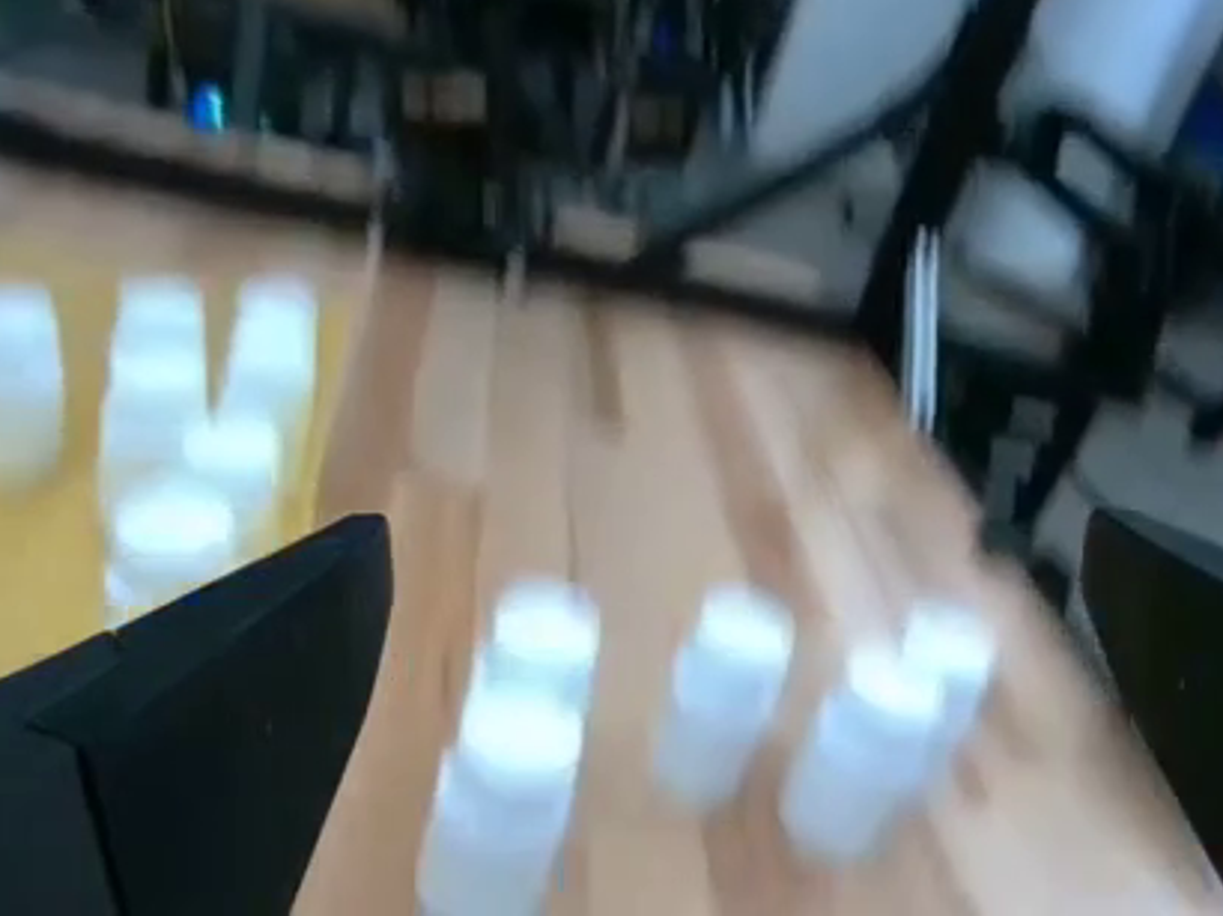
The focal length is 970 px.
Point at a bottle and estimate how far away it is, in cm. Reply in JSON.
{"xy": [735, 657], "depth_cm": 32.7}
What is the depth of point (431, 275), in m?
0.716
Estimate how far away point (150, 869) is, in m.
0.066
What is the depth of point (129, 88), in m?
3.164
